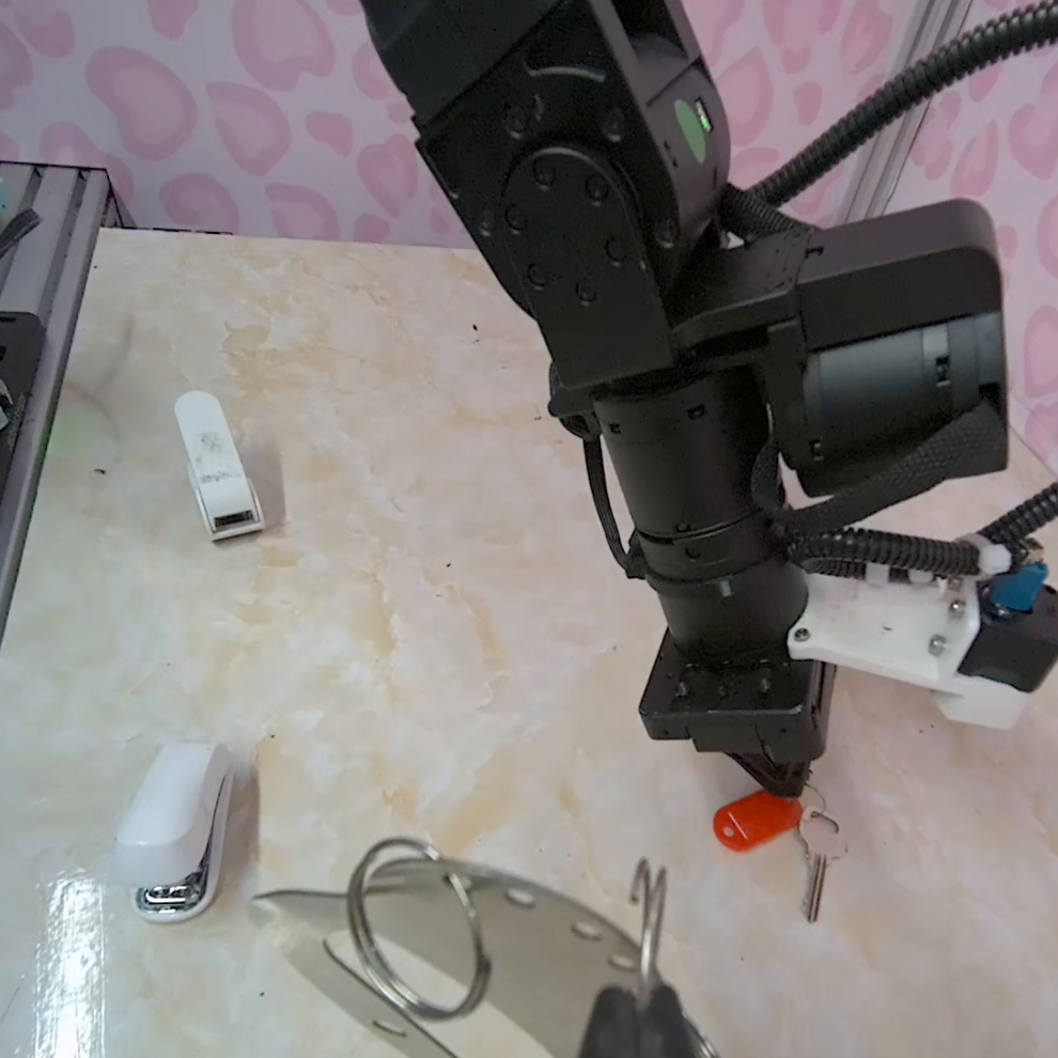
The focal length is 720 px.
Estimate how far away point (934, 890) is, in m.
0.342
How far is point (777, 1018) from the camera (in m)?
0.293
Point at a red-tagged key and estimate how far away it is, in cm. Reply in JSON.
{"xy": [762, 813], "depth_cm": 34.1}
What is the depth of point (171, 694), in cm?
32.6
